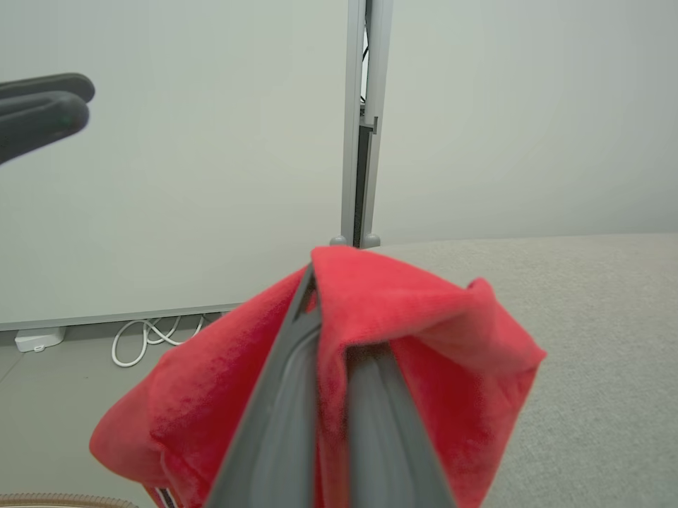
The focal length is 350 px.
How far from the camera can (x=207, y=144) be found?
25.55 inches

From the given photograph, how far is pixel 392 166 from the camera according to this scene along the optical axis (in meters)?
0.739

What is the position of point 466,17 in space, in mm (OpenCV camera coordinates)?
(233, -433, 622)

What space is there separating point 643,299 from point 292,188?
585mm

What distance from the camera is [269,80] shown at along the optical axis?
61.7 cm

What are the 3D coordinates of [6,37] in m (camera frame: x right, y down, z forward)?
(-0.531, -0.346, 0.512)

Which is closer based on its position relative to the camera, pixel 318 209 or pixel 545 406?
pixel 545 406

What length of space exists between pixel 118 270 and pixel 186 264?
143 millimetres

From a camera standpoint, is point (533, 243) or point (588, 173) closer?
point (533, 243)

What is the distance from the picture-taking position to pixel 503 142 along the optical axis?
2.478 feet

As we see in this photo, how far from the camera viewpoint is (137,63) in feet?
1.859

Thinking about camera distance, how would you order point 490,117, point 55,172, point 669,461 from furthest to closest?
point 490,117
point 55,172
point 669,461

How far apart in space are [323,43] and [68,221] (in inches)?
23.52

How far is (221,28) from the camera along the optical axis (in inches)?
22.28

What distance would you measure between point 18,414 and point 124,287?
0.985 feet

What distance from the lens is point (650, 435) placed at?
231 millimetres

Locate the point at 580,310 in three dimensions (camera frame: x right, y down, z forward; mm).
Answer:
(248, 58, 354)

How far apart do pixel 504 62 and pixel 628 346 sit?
591 millimetres

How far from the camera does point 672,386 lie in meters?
0.265

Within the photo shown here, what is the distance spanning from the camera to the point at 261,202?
0.723 m

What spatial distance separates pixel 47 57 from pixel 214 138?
285mm

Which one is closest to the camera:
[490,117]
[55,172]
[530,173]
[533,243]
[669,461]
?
[669,461]
